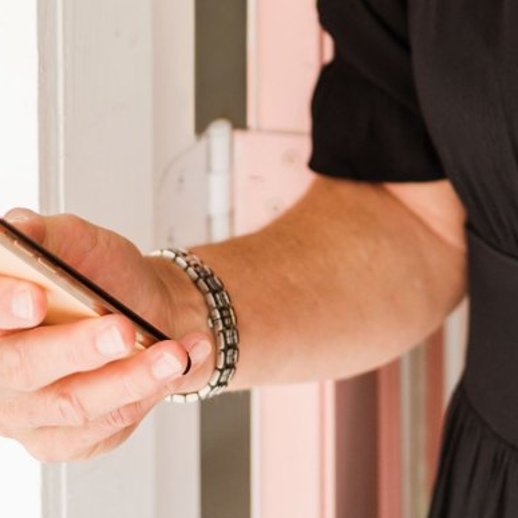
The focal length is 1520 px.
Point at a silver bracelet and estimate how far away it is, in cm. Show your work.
Position in the image: (216, 323)
Edge pixels: (196, 256), (222, 391)
Size in the image = sqrt((222 - 196)^2 + (391 - 256)^2) = 137 px
Physical size ≈ 6.6 cm
Distance = focal length * physical size / size in the image = 1520 * 6.6 / 137 = 73.2 cm
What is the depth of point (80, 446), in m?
0.67
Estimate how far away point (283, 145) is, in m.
0.93
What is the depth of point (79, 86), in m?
0.80
